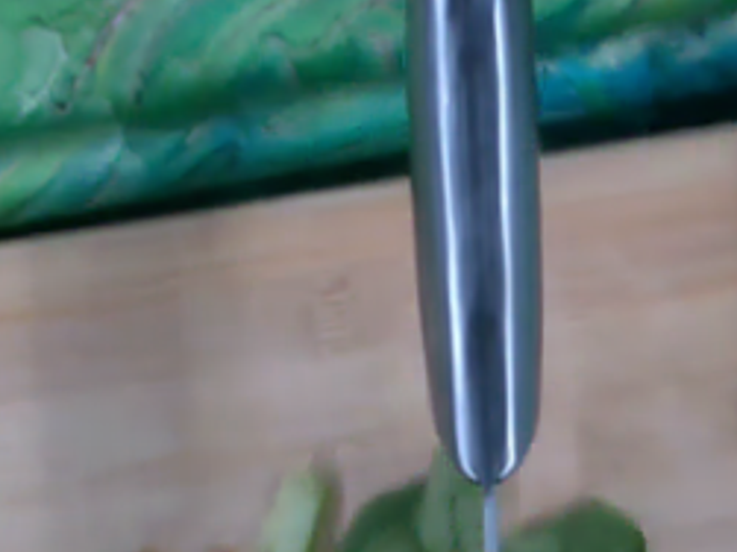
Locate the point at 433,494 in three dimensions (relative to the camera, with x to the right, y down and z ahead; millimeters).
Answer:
(15, 51, 309)

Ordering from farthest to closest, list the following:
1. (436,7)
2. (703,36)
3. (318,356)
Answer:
(318,356) → (703,36) → (436,7)

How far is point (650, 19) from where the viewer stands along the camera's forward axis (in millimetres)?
301

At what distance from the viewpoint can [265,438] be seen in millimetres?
315

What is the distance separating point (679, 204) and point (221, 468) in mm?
124

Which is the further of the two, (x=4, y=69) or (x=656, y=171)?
(x=4, y=69)

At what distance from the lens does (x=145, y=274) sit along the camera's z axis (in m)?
0.32

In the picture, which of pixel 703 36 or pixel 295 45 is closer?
pixel 703 36

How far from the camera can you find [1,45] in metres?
0.33

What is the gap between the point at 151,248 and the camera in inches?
12.41

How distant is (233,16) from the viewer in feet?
1.07

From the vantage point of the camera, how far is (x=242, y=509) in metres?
0.32

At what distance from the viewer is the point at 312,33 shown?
1.060 feet

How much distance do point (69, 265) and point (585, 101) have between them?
12.5 cm

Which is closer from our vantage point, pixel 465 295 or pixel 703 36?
pixel 465 295

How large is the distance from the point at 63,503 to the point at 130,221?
0.223ft

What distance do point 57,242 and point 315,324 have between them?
0.06 metres

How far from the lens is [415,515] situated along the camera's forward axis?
12.22 inches

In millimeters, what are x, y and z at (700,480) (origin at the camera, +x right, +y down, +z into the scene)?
(79, 49, 309)

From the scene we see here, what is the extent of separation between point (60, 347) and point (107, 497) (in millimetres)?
37

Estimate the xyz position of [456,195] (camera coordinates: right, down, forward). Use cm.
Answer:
(1.1, -1.0, 15.9)

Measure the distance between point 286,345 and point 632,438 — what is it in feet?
0.28

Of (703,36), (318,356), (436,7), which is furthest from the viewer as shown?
(318,356)
